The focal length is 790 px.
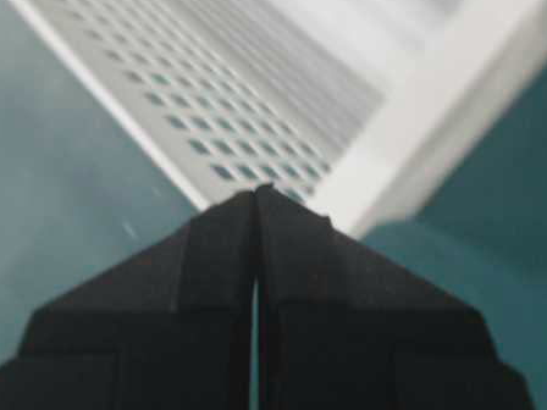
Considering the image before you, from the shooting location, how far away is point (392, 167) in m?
0.240

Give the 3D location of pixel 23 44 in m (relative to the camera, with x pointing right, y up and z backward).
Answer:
(-0.157, 0.101, -0.489)

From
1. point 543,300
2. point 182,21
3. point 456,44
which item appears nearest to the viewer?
point 456,44

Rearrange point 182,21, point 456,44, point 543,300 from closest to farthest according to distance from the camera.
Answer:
point 456,44 → point 543,300 → point 182,21

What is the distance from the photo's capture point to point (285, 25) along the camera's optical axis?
0.393 m

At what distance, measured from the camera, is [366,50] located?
0.370 m

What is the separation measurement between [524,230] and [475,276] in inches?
1.13

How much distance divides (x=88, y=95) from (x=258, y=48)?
0.117 metres

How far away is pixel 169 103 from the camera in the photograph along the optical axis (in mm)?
317

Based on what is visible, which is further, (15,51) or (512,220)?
(15,51)

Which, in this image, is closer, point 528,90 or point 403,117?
point 403,117

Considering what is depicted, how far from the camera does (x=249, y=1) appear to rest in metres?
0.405

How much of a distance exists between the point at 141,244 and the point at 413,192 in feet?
0.538

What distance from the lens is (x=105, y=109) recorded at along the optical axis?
452mm

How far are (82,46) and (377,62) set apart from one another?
0.135 meters

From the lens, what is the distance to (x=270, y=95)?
1.283 ft

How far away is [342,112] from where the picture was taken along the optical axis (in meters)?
0.375

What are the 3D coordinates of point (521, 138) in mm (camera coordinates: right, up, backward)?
(102, 28, -334)

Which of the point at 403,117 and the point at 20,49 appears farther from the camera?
the point at 20,49

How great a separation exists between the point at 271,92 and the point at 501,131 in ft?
0.371

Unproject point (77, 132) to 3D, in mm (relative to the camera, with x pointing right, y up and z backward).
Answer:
(-116, 43, -463)

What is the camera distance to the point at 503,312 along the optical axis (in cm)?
33.8

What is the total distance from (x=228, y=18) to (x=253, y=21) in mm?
15
